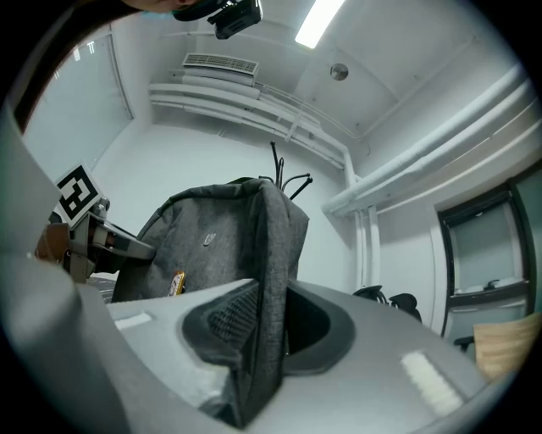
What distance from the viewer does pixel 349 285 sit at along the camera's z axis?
4.540ft

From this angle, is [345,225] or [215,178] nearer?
[215,178]

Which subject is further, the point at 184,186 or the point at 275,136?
the point at 275,136

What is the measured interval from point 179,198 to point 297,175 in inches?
64.00

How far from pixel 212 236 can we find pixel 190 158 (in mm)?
1547

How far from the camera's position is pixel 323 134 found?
4.467 ft

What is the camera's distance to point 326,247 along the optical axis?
1.445 m

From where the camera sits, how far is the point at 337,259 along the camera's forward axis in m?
1.447

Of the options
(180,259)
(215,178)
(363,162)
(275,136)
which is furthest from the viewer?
(275,136)

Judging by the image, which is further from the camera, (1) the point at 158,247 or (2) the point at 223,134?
(2) the point at 223,134

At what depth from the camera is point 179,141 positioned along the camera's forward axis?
1.263 meters

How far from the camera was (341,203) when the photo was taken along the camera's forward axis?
138.4 centimetres

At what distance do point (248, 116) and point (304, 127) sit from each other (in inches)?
26.78

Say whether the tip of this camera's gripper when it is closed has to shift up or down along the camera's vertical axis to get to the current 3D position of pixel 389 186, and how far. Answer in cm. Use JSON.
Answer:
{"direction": "up", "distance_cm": 32.2}

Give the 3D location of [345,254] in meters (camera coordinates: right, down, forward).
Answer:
(0.960, 0.510, 1.512)

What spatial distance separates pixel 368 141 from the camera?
139.2 cm

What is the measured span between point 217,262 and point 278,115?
1647mm

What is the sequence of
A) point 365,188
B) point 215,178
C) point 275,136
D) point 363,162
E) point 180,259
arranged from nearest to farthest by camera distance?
point 180,259 → point 365,188 → point 215,178 → point 363,162 → point 275,136

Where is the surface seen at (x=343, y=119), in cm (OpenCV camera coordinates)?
(109.8, -149.2, 153.9)

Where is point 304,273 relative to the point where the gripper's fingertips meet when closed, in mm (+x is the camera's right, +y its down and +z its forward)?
(347, 550, 1148)

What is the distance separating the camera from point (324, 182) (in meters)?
1.789

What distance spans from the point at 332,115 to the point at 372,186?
4.392ft

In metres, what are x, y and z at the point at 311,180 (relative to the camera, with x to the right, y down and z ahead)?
(0.140, -0.125, 0.438)

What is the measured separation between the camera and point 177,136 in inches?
50.03

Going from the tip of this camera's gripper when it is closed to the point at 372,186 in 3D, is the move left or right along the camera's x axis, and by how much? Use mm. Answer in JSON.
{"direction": "right", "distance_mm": 964}

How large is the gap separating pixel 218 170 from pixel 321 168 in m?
1.505

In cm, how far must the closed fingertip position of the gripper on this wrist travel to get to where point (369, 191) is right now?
142.2
